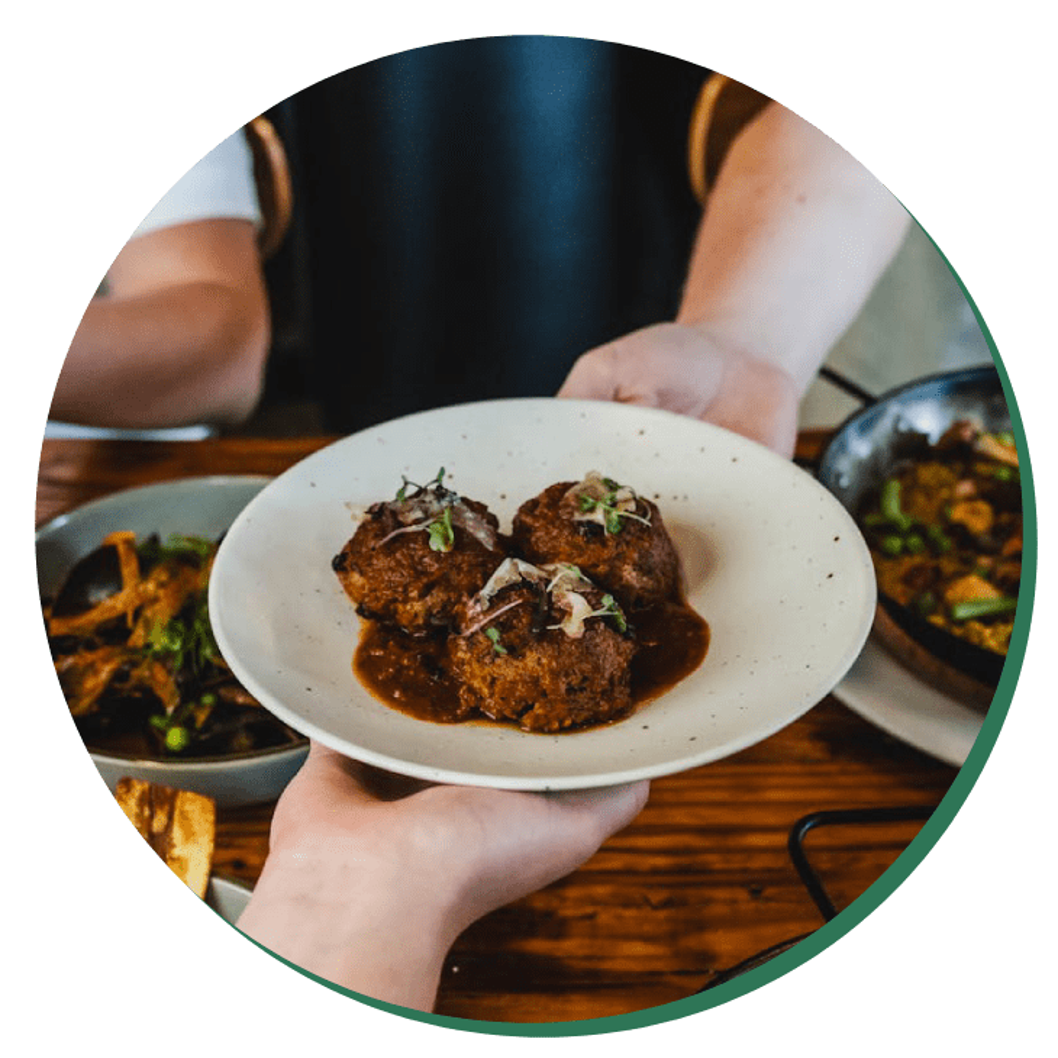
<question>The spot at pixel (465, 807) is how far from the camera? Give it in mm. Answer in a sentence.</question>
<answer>The z-distance from the camera to the spot at pixel (465, 807) is 572 millimetres.</answer>
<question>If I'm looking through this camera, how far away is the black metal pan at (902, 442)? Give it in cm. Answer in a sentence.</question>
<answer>The black metal pan at (902, 442) has a depth from the camera of 77.6 centimetres.</answer>
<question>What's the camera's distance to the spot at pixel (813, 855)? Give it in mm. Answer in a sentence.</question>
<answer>The spot at pixel (813, 855) has a depth from the camera of 605 millimetres.</answer>
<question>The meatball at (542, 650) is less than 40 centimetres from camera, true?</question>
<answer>no</answer>
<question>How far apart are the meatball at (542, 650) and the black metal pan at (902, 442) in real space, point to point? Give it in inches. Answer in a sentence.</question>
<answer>The direct distance between the meatball at (542, 650) and the black metal pan at (902, 442) works out to 11.2 inches.</answer>
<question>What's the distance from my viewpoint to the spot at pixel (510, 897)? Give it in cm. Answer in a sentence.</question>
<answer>From the lens, the spot at pixel (510, 897) is about 58.9 centimetres away.</answer>
